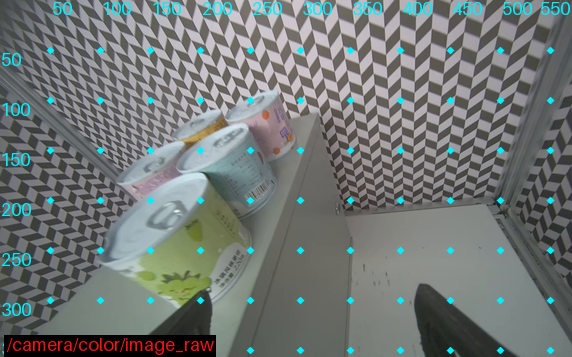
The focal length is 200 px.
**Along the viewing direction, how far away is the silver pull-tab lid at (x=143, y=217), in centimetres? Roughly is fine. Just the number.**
13

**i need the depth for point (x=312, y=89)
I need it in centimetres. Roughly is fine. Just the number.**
42

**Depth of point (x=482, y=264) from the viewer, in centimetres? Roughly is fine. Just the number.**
38

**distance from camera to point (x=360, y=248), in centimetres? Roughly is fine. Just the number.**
49

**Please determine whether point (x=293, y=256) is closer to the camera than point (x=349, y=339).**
yes

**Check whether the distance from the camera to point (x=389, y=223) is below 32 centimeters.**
no

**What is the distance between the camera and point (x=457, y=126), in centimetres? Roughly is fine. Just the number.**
41

